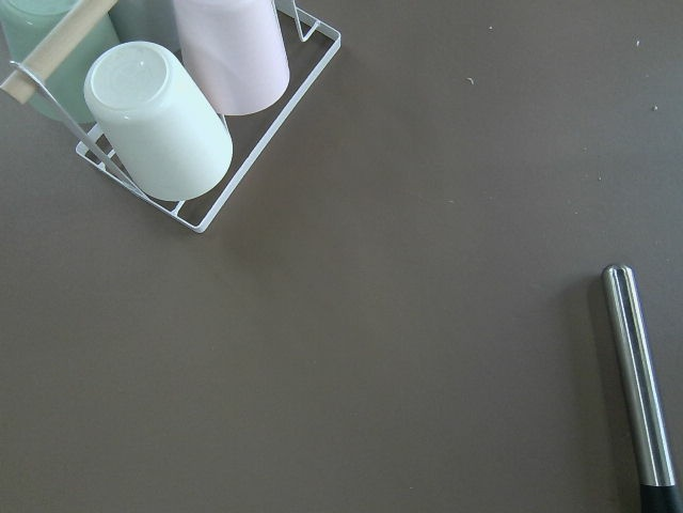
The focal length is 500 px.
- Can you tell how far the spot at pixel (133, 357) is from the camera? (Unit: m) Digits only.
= 0.401
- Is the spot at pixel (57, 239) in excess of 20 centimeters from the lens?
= Yes.
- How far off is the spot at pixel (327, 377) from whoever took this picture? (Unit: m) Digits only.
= 0.402
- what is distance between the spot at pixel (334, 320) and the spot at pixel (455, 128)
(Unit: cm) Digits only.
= 20.9
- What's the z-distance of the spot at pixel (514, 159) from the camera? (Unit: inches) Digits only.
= 17.9
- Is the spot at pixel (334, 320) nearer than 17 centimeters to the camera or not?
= No.
